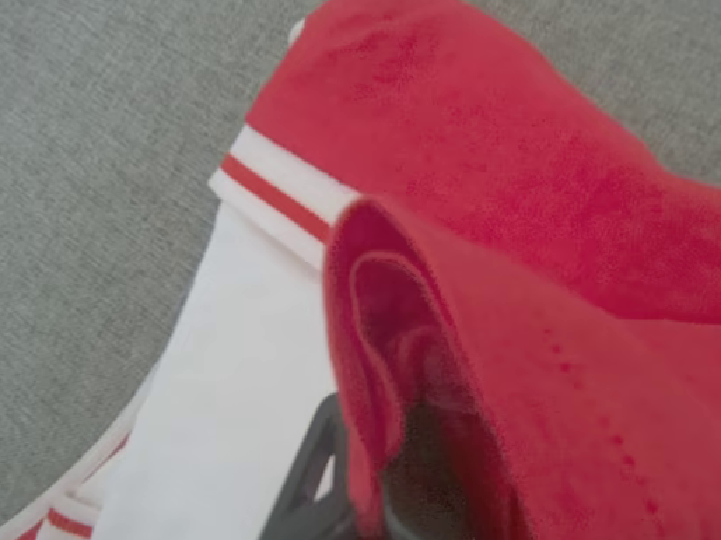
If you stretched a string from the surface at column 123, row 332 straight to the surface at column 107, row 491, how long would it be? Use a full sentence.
Measured in 3D, the distance from the surface at column 123, row 332 to the surface at column 107, row 491 is 39 millimeters.
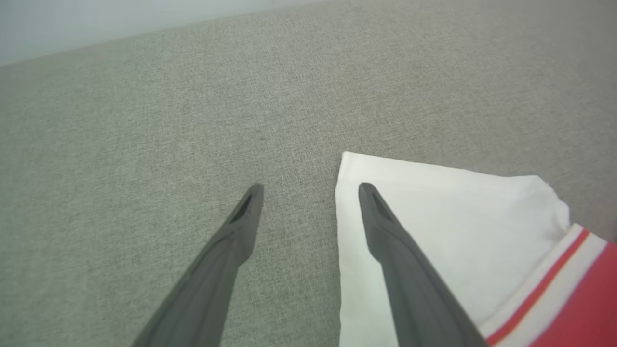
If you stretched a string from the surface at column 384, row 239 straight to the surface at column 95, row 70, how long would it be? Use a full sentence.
Measured in 3D, the distance from the surface at column 384, row 239 to the surface at column 95, row 70 is 255 millimeters.
